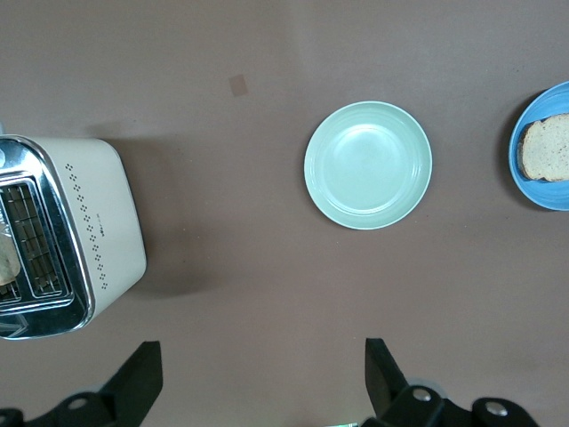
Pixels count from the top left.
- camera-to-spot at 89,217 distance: 439 millimeters
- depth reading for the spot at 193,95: 541 millimeters
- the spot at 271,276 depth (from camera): 598 millimeters
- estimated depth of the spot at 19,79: 541 millimeters
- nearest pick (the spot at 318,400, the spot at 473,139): the spot at 473,139
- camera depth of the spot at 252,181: 566 millimeters
